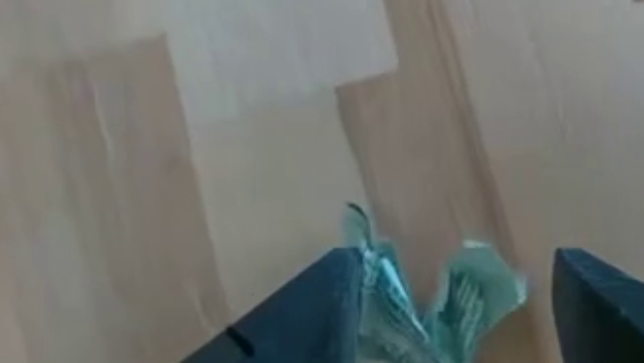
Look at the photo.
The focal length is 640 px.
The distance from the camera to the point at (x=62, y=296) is 135 mm.
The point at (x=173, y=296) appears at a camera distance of 129 mm.
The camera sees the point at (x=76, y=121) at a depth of 135 mm.
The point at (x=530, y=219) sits 111 mm from the camera.
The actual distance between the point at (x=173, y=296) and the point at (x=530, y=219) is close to 69 mm.
